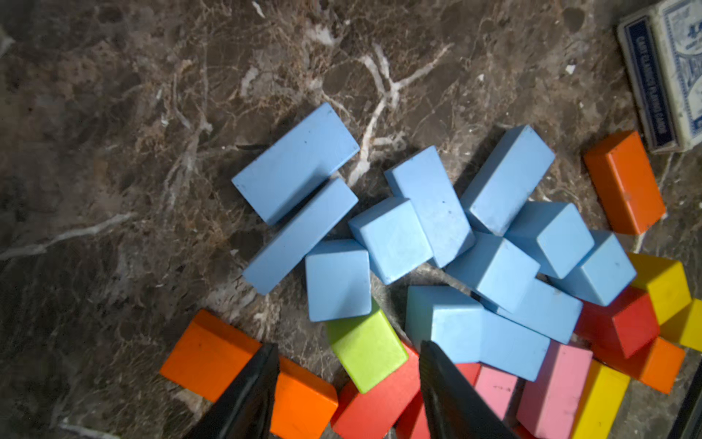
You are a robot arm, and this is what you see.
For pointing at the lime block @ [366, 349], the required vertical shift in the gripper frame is down.
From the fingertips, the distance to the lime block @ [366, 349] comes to 3.1 cm.
